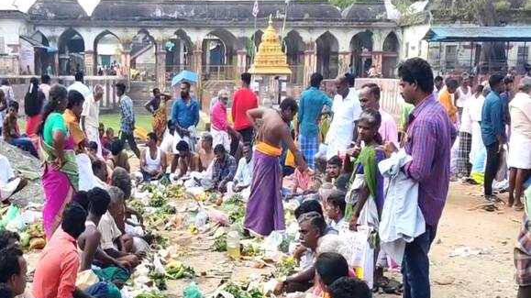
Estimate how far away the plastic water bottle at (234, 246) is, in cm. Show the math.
Opposite edges: (233, 229), (233, 259)
True span: about 34.3 cm
Span in pixels = 259 - 229 = 30 px
Focal length: about 740 px
Depth = focal length * true span / span in pixels = 740 * 34.3 / 30 = 846.1 cm
